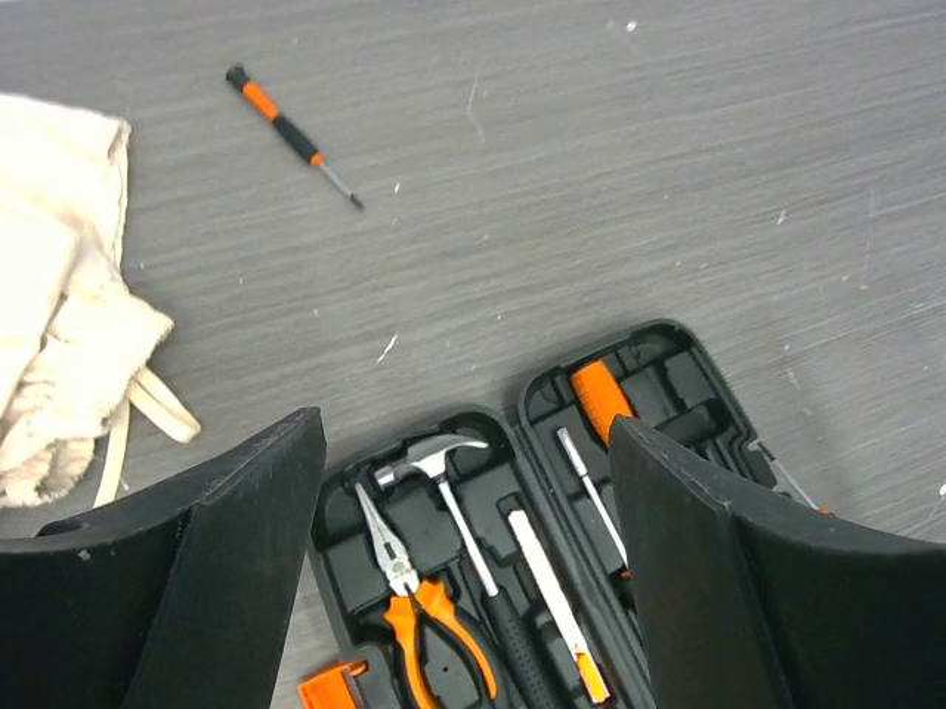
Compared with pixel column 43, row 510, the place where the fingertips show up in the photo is higher.
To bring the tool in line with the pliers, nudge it left.
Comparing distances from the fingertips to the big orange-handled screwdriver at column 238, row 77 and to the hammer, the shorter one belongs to the hammer.
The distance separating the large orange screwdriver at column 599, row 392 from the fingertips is 25.6 centimetres.
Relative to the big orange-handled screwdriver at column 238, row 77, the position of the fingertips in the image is lower.
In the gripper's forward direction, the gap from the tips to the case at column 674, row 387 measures 16.0 centimetres.
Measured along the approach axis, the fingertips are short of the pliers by 4.8 centimetres.
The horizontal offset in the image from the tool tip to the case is 14.2 centimetres right.
